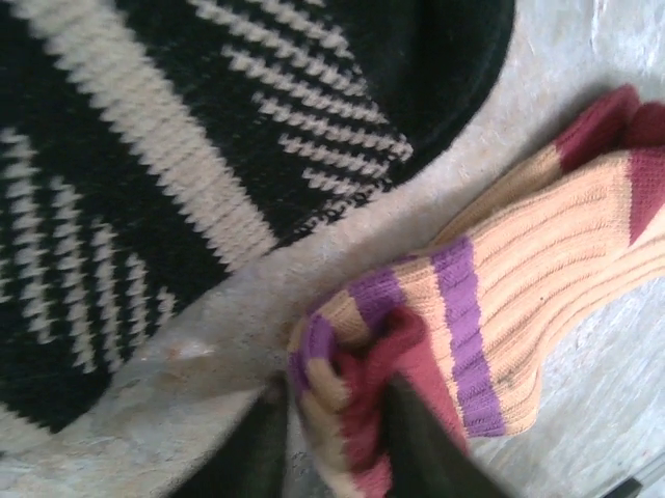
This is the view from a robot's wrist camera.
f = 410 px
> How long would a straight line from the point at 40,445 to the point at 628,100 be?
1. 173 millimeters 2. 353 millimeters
1.
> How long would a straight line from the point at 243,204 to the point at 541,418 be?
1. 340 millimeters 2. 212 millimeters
2.
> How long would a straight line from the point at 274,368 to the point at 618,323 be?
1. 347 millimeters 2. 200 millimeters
2.
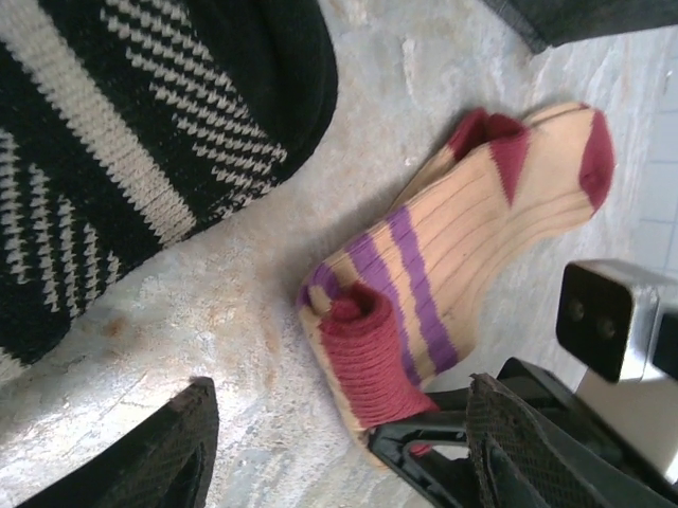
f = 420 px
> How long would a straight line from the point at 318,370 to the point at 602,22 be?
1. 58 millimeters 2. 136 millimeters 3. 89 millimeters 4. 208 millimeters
4.
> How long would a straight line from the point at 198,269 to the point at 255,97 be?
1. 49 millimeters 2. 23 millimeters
1.
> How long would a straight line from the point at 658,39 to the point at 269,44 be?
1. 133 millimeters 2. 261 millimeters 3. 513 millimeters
3.
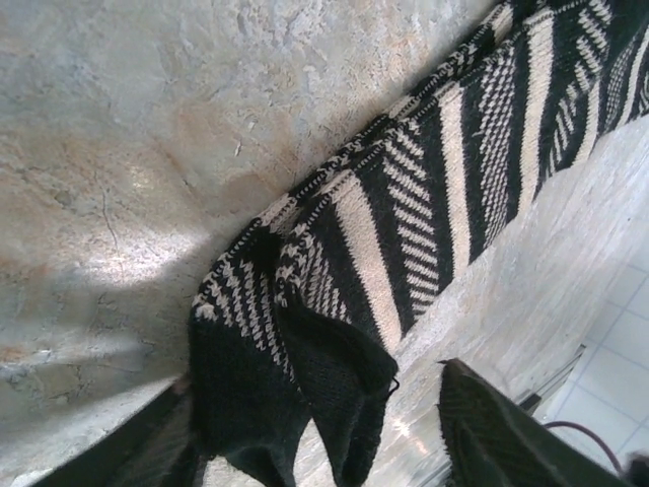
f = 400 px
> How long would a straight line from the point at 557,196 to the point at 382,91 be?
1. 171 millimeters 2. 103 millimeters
1.
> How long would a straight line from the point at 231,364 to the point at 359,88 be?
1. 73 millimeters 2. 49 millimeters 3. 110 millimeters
1.
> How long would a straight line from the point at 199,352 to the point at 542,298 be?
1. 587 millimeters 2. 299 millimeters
2.
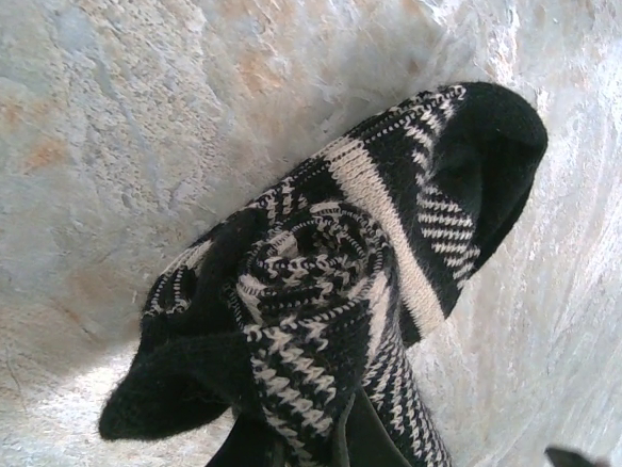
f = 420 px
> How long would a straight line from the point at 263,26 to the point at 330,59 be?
21 millimeters
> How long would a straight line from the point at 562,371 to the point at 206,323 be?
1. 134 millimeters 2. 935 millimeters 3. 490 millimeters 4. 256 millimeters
4.
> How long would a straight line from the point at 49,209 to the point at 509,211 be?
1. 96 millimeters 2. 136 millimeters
2.
